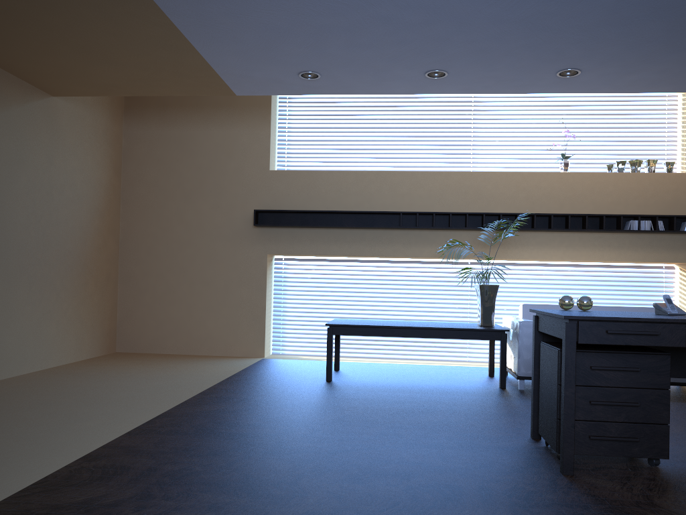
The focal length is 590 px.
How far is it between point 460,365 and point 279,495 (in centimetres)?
515

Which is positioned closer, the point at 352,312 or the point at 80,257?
the point at 80,257

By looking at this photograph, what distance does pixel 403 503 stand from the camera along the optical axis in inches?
111

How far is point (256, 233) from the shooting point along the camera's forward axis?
805 cm

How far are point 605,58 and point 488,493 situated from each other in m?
3.94

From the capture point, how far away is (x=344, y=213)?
789cm

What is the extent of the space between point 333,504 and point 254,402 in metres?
2.38

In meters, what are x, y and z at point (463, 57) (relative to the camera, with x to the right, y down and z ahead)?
(1.05, -1.88, 5.17)

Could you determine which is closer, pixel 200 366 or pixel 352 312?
pixel 200 366

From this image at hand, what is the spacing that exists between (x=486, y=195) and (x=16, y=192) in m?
5.48

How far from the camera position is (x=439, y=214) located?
777cm

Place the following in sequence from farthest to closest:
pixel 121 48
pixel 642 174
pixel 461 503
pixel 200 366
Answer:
1. pixel 642 174
2. pixel 200 366
3. pixel 121 48
4. pixel 461 503

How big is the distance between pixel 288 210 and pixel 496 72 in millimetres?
3303

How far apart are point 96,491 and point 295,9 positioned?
3.42m

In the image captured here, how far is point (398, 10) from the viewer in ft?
14.1

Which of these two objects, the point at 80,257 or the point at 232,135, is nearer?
the point at 80,257

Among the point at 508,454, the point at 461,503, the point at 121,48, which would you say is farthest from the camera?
the point at 121,48

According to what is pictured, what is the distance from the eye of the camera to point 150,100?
824 centimetres

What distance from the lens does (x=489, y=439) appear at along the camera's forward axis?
4044 mm

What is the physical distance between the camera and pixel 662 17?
4323mm

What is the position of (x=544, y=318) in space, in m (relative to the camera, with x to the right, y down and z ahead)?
(1.32, 0.30, 3.88)

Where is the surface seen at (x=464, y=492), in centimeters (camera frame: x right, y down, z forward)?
(61, 111, 300)

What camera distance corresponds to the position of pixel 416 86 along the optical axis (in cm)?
595
